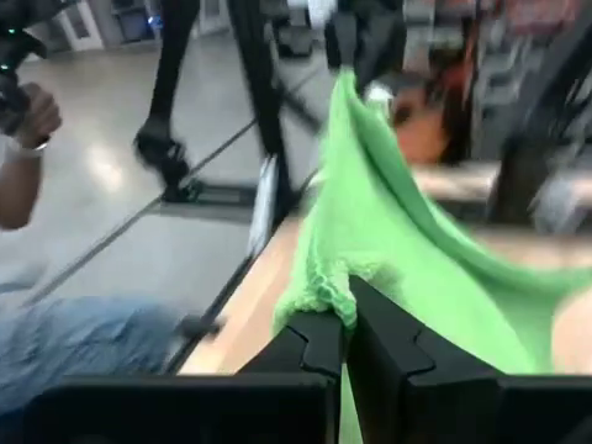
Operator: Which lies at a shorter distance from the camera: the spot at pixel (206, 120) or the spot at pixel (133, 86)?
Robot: spot at pixel (206, 120)
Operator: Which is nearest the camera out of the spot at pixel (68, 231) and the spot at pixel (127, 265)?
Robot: spot at pixel (127, 265)
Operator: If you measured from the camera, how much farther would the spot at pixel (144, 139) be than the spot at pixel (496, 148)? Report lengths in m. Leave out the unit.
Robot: 0.20
